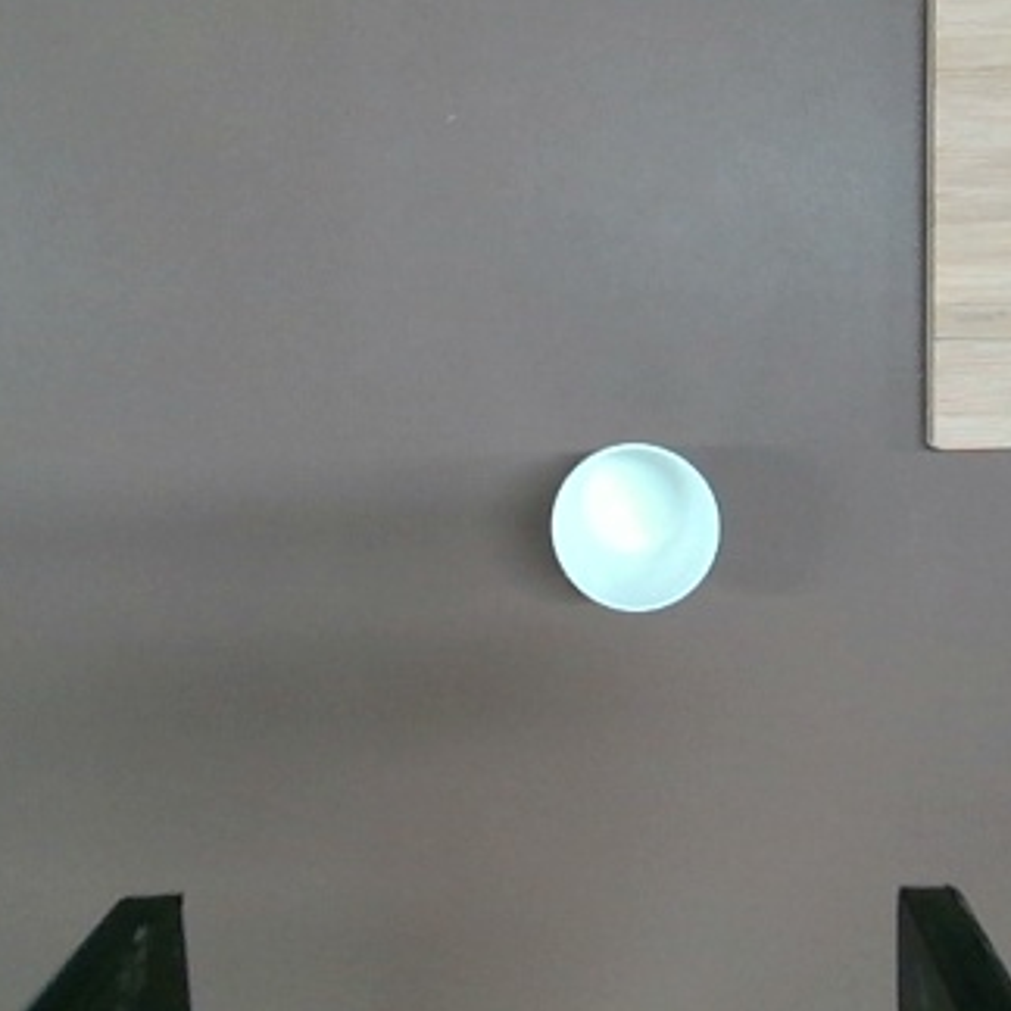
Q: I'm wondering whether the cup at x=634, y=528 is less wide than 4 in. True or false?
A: true
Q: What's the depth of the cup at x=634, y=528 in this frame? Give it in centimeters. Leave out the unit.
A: 58
